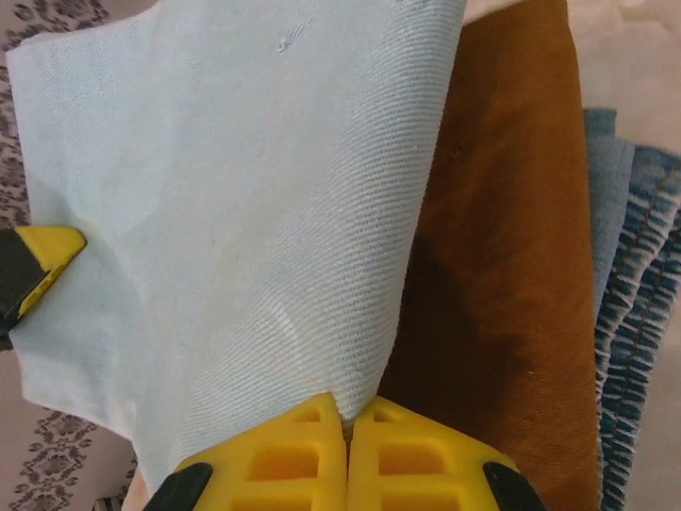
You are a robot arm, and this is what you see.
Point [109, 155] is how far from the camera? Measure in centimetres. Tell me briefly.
Point [109, 155] appears at a camera distance of 26.6 centimeters.
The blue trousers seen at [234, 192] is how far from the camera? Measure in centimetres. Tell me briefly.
The blue trousers seen at [234, 192] appears at a camera distance of 19.2 centimeters.
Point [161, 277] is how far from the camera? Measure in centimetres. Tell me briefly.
Point [161, 277] appears at a camera distance of 23.7 centimeters.
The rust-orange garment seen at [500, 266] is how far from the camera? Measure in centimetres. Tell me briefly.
The rust-orange garment seen at [500, 266] appears at a camera distance of 14.6 centimeters.
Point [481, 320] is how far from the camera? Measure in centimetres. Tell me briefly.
Point [481, 320] appears at a camera distance of 14.8 centimeters.
